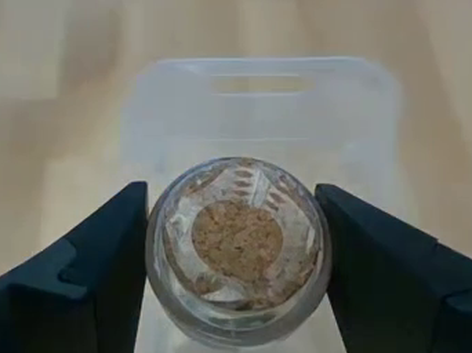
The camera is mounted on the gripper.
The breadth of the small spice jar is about 3.7 cm.
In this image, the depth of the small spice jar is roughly 8.7 cm.
